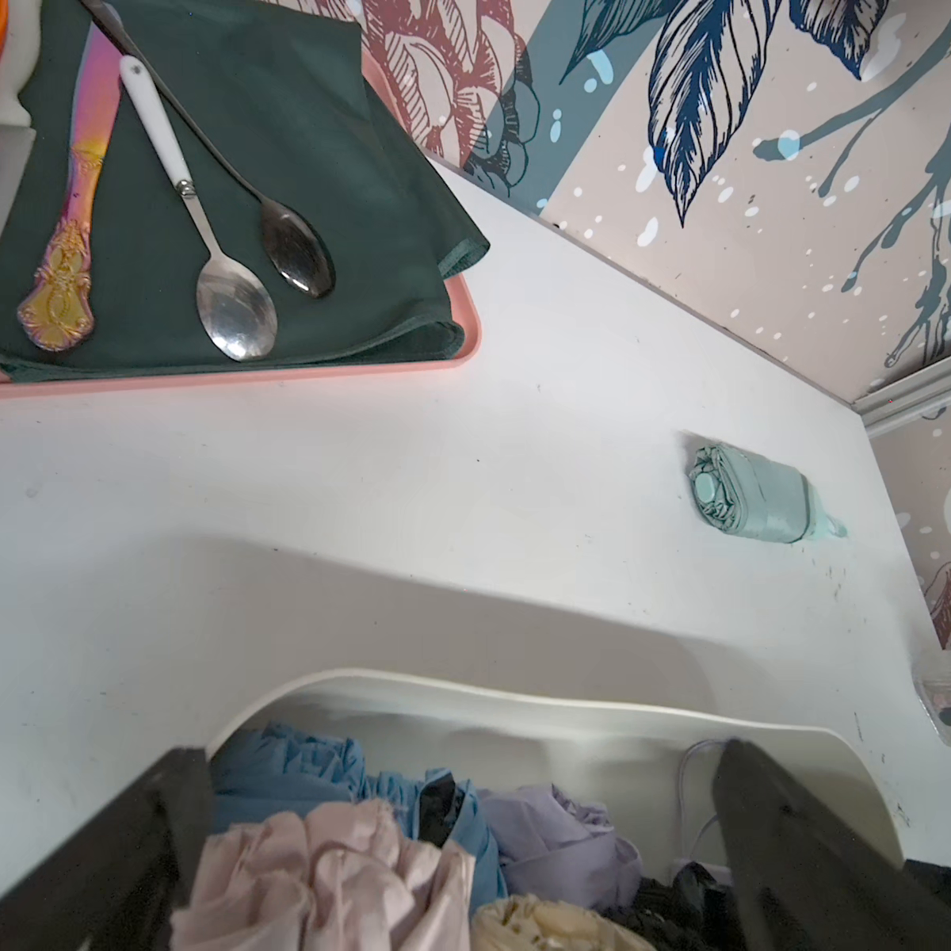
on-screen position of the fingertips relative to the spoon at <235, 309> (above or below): below
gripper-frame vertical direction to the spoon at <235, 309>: up
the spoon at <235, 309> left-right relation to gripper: left
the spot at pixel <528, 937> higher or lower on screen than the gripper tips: lower
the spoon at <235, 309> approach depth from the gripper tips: 0.21 m
